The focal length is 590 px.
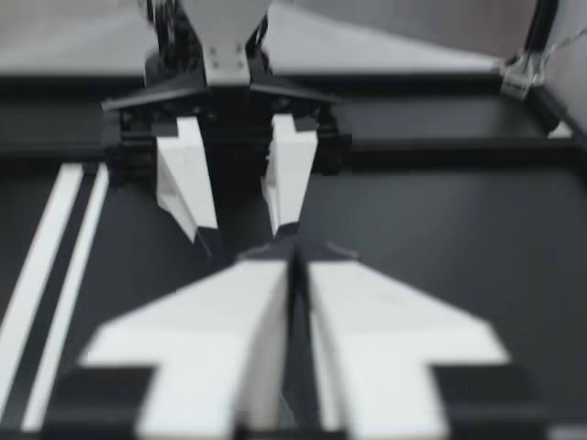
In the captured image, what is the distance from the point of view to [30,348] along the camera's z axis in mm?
423

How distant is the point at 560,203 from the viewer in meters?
0.574

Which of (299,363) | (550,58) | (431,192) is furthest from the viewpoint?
(550,58)

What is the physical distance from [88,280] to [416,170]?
0.337m

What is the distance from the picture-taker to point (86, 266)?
0.484m

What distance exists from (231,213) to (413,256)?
0.168 metres

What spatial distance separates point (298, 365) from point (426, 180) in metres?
0.261

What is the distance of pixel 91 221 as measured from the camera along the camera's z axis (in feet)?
1.718

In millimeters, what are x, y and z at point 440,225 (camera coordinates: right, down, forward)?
(139, -2, 541)

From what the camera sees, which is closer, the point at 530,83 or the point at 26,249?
the point at 26,249

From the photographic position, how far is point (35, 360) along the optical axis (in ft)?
1.366

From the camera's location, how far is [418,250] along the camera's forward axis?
51.5 centimetres

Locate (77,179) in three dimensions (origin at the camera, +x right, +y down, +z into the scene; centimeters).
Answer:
(-20.7, -4.8, 56.8)

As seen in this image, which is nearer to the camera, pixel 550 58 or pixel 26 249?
pixel 26 249

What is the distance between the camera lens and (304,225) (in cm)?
53.3

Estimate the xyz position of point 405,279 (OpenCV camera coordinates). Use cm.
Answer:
(9.6, 4.2, 48.9)

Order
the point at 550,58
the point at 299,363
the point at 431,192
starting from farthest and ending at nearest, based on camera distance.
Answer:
the point at 550,58 > the point at 431,192 > the point at 299,363

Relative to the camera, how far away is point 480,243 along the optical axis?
0.525 metres

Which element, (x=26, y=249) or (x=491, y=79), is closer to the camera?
(x=26, y=249)

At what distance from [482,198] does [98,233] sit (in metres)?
0.364

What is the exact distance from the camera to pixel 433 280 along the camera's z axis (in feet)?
1.604

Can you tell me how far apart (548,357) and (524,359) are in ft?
0.063

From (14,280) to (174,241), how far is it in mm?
131
